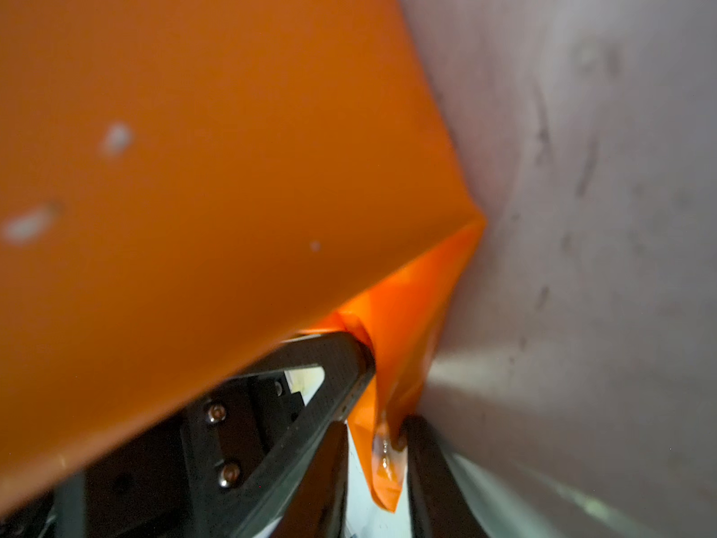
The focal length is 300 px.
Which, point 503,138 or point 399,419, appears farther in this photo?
point 399,419

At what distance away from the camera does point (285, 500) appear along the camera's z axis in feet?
0.363

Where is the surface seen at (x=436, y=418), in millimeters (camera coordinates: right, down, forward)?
(22, 38, 83)

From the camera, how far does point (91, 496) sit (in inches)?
4.16

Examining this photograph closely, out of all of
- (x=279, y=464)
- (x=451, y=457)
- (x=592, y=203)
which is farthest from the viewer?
(x=279, y=464)

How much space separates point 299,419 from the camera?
10.8 cm

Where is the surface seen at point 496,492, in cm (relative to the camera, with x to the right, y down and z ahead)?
(3.2, 4.9, 7.0)

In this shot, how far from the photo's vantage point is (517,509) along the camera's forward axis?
65 mm

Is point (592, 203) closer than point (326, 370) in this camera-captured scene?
Yes

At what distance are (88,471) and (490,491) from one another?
127 millimetres

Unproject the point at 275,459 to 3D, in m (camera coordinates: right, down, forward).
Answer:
(-0.028, 0.061, 0.107)

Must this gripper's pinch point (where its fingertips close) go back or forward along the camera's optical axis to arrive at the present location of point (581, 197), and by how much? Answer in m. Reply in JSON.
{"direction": "back", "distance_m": 0.061}

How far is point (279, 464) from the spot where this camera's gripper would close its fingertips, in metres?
0.035

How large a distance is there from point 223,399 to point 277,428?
0.085 feet

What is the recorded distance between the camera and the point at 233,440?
121 mm

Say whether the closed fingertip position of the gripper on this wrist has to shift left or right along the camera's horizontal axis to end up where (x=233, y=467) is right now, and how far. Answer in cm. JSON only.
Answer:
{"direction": "left", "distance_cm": 5.0}

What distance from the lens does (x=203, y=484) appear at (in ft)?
0.372

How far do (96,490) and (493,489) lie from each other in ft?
0.410

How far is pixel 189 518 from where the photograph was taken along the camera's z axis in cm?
11.3

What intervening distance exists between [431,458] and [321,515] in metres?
0.028

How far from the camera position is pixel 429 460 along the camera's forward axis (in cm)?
7.4

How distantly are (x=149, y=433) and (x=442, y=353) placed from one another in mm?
117

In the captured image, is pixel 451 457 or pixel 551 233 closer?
pixel 551 233

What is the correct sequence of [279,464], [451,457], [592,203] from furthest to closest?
[279,464], [451,457], [592,203]

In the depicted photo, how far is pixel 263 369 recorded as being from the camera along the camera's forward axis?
118 millimetres

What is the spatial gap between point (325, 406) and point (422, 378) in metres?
0.040

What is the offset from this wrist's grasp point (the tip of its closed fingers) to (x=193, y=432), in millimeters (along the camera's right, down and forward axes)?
(-67, 10, 25)
